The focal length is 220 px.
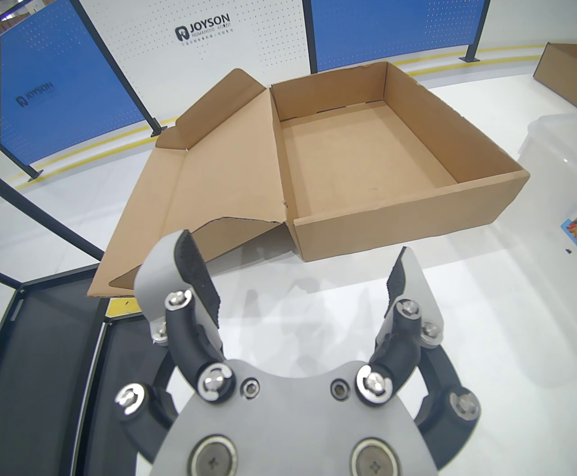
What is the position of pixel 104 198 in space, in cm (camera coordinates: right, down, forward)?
(-133.5, -29.5, 149.0)

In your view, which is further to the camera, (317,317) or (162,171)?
(162,171)

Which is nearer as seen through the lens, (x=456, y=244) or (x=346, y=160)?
(x=456, y=244)

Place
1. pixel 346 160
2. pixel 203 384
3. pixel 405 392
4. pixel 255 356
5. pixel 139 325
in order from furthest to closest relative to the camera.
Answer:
1. pixel 346 160
2. pixel 139 325
3. pixel 255 356
4. pixel 405 392
5. pixel 203 384

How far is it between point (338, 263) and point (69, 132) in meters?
2.457

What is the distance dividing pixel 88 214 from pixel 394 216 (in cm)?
192.9

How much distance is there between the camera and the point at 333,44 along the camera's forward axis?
160.7cm

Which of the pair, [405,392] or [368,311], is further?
[368,311]

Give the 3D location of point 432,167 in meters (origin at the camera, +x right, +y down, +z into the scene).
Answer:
(0.186, -0.094, 0.275)

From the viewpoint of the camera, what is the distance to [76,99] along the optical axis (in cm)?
144.6

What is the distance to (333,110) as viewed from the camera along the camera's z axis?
403mm

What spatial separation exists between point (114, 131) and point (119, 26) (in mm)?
805

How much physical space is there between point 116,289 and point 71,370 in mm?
93

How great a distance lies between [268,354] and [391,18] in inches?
92.36

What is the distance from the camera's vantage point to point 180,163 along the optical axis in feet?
1.316

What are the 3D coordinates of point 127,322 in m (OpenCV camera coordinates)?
(-0.174, 0.090, 0.224)

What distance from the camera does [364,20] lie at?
149.3 cm

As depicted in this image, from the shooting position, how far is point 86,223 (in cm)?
135.7

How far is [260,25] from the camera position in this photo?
1469mm

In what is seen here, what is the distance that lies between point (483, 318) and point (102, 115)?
2.401 m

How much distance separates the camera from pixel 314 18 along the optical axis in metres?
1.444

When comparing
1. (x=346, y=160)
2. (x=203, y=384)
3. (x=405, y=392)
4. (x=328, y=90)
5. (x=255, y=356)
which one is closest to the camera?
(x=203, y=384)

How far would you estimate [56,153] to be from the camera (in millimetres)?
1745
